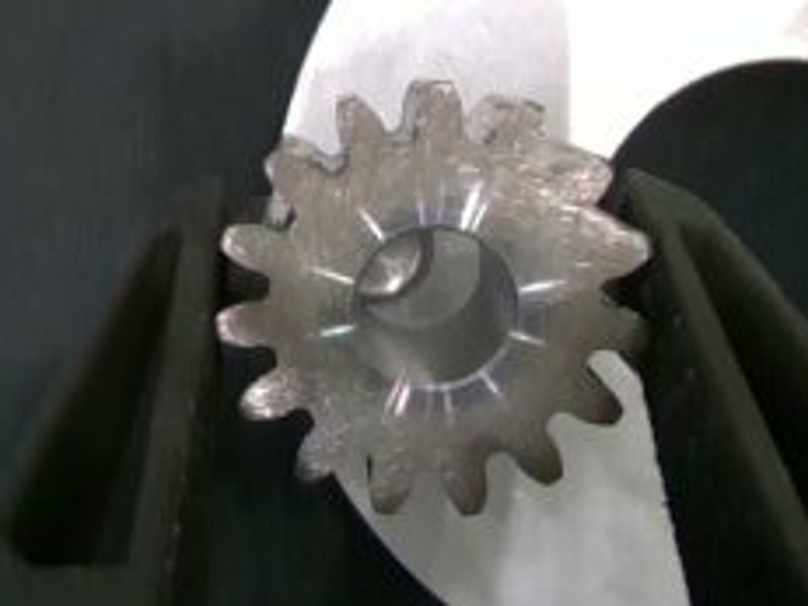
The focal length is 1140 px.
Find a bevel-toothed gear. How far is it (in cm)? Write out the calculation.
Location: (442, 250)
Edges: (418, 477), (449, 86)
Size in pixels = √((449 − 418)² + (477 − 86)²) = 392 px
Physical size ≈ 3.7 cm
Distance = focal length × physical size ÷ size in pixels = 1140 × 3.7 ÷ 392 = 10.8 cm
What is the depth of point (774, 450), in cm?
8.5
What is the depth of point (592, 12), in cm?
15.3
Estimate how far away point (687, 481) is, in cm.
9.7
